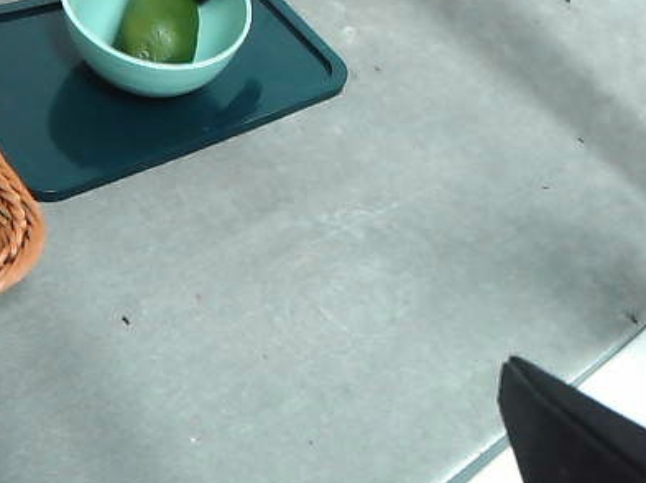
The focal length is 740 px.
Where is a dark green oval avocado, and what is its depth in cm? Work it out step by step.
Pixel: (161, 23)
Endpoints: (124, 12), (198, 31)
Span in pixels = √((198 - 124)² + (31 - 12)²) = 76 px
Actual span ≈ 4.8 cm
Depth = focal length × actual span / span in pixels = 740 × 4.8 / 76 = 46.7 cm
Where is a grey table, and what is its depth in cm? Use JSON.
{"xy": [347, 270], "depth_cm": 44.6}
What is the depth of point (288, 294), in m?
0.425
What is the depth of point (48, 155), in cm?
44.4
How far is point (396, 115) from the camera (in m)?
0.547
